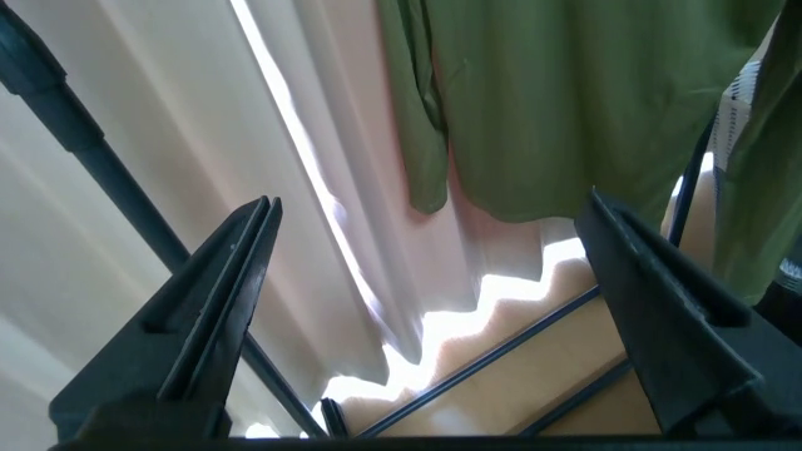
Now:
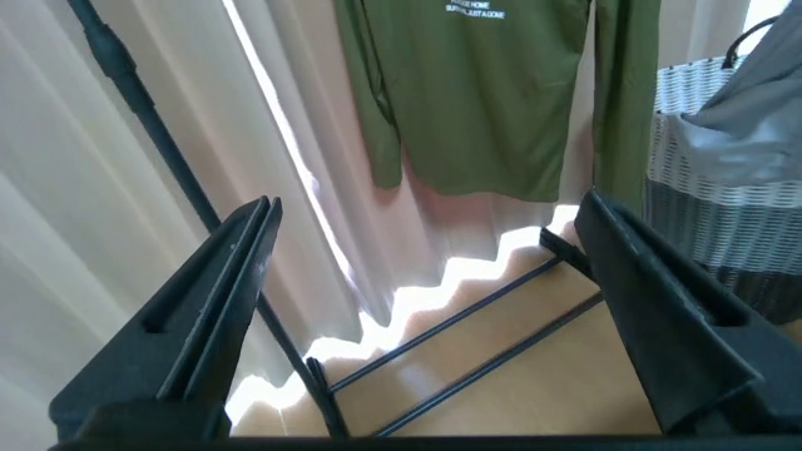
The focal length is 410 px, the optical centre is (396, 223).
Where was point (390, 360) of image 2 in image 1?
[424, 404]
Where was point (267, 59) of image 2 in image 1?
[278, 45]
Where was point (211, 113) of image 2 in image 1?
[198, 119]
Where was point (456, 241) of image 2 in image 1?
[494, 256]
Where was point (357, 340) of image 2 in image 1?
[382, 381]
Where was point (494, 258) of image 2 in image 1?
[538, 277]
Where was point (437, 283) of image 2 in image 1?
[473, 308]
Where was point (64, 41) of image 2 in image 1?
out of view
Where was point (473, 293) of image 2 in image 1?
[512, 318]
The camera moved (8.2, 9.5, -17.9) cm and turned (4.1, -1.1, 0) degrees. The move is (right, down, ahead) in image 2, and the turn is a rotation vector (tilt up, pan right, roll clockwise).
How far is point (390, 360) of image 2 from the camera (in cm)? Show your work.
Match in image 1: (424, 404)
Lens distortion: small
Without the rotation = (424, 404) rotated by (-4.1, 1.1, 0) degrees = (433, 441)
Parallax in y = 441 − 360 = 81 px
Pixels from centre = 441 − 223 = 218 px
Depth = (focal length × move down − pixels from centre × move ahead) ÷ parallax = (410 × 9.5 − 218 × (-17.9)) ÷ 81 = (3895 − (-3902.2)) ÷ 81 = 7797.2 ÷ 81 = 96.3 cm
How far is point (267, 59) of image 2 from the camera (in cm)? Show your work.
Match in image 1: (278, 45)
Lens distortion: small
Without the rotation = (278, 45) rotated by (-4.1, 1.1, 0) degrees = (290, 80)
Parallax in x = 290 − 267 = 23 px
Pixels from centre = 290 − 396 = -106 px
Depth = (focal length × move right − pixels from centre × move ahead) ÷ parallax = (410 × 8.2 − (-106) × (-17.9)) ÷ 23 = (3362 − 1897.4) ÷ 23 = 1464.6 ÷ 23 = 63.7 cm
